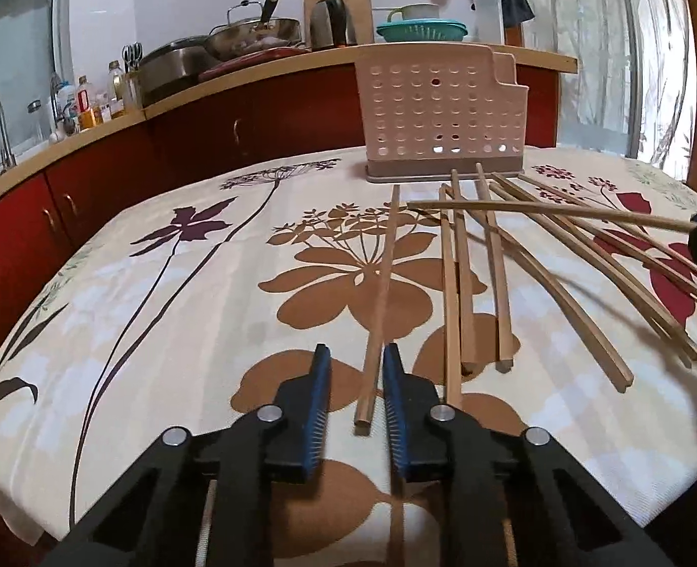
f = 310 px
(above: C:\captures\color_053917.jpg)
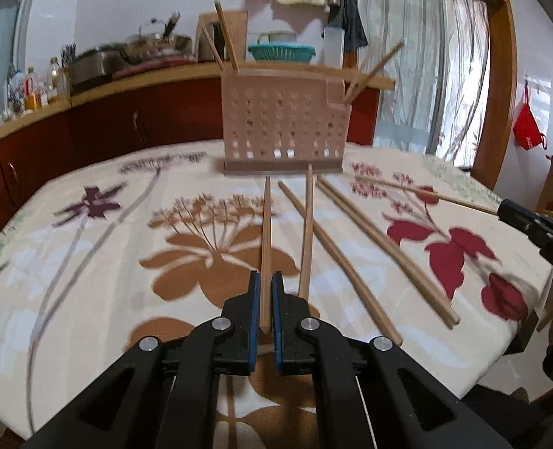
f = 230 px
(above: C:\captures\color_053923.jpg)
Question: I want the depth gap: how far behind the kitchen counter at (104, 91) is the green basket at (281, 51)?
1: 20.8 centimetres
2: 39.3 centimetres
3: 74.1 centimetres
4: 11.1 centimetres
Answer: 1

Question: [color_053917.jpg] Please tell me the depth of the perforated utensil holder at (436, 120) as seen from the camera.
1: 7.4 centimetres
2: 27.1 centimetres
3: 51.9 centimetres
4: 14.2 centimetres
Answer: 2

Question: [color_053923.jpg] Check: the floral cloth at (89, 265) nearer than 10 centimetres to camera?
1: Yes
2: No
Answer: 2

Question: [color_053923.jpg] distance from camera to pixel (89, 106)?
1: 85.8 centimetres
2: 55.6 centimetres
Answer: 2

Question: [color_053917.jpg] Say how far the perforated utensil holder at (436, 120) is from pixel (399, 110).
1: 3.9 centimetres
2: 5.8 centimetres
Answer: 1

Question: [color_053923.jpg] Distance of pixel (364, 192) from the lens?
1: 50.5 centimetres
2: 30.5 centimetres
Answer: 2

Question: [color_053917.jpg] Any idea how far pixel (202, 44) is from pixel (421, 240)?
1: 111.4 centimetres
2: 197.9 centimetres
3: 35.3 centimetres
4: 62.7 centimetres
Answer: 1

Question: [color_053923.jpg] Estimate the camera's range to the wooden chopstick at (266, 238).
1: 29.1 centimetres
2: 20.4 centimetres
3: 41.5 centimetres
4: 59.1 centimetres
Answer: 2

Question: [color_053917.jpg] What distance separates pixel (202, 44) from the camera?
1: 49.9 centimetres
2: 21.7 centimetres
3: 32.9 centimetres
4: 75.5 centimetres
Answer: 4

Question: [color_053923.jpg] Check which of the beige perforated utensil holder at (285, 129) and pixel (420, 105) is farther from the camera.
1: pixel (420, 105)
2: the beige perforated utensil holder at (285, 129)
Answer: 1

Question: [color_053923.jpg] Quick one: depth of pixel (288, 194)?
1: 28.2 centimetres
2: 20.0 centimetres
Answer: 1

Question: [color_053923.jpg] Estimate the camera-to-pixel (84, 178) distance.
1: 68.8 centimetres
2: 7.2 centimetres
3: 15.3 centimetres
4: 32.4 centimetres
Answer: 4

